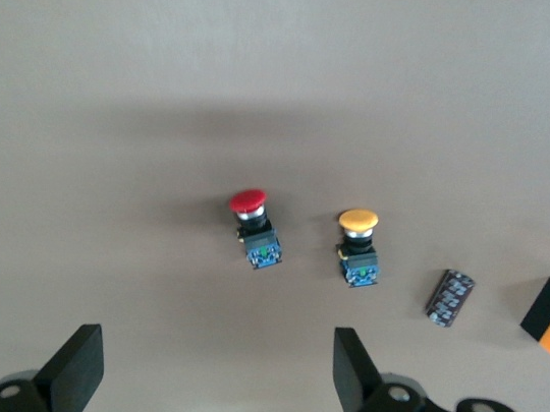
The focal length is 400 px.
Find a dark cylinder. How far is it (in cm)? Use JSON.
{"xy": [450, 297], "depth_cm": 44.4}
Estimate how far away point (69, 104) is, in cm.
37.9
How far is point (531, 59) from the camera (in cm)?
38.9
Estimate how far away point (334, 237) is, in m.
0.439
